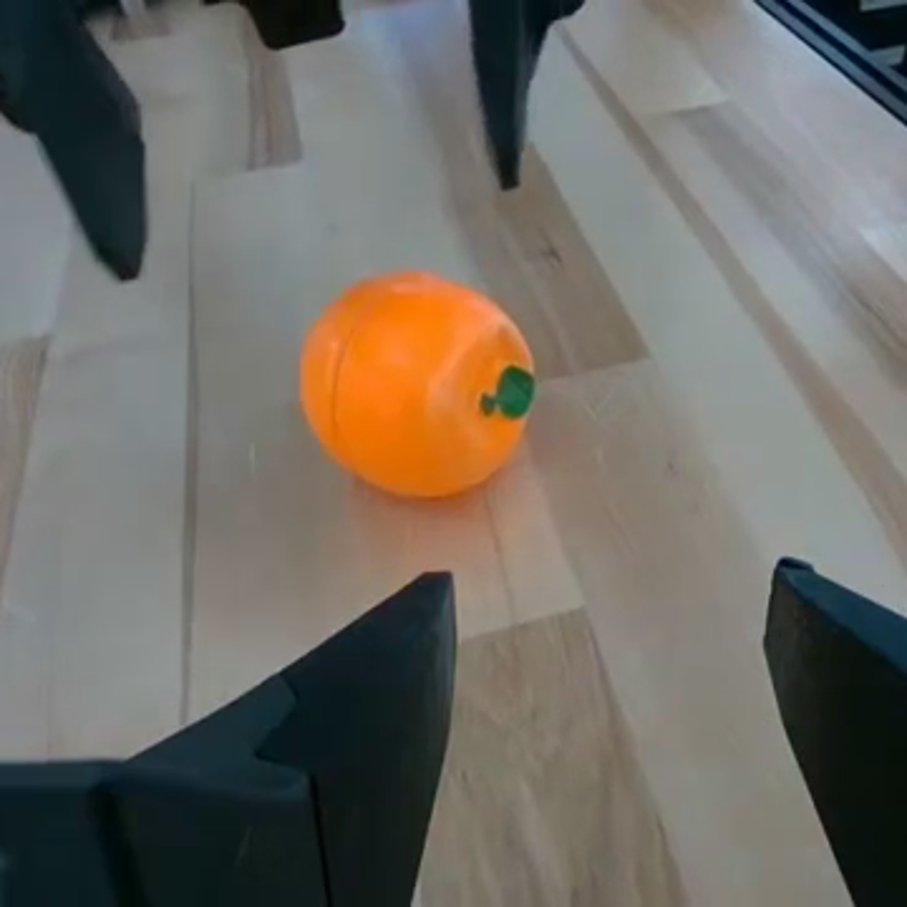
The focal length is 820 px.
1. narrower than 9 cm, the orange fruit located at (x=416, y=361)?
yes
